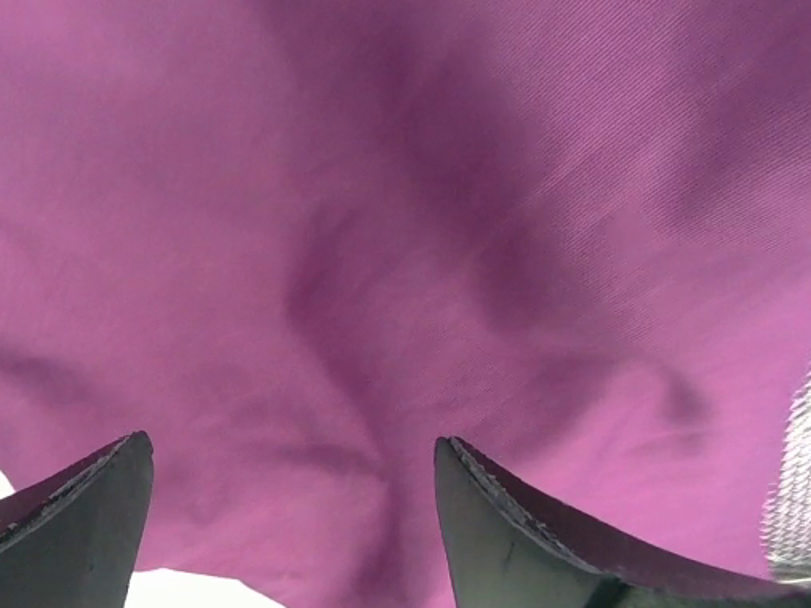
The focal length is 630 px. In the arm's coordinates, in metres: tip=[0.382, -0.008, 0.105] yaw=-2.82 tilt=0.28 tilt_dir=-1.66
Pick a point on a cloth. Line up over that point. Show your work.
Cloth: pixel (335, 272)
Spot straight below the gripper: (277, 280)
Offset right in the image ≈ 0.018 m
Offset up in the image ≈ 0.008 m
Image right, in the arm's axes = (cos(yaw), sin(yaw)) = (cos(-2.82), sin(-2.82)) = (-0.949, -0.316)
Image up, in the arm's axes = (-sin(yaw), cos(yaw)) = (0.316, -0.949)
Move = offset right * image right + offset up * image up = 0.018 * (-0.949, -0.316) + 0.008 * (0.316, -0.949) = (-0.015, -0.013) m
Target = tip + move = (0.382, -0.008) + (-0.015, -0.013) = (0.367, -0.021) m
Distance to move = sqrt((-0.015)^2 + (-0.013)^2) = 0.01985 m
Lined up already (within 0.02 m)? 0.01985 < 0.02, so yes
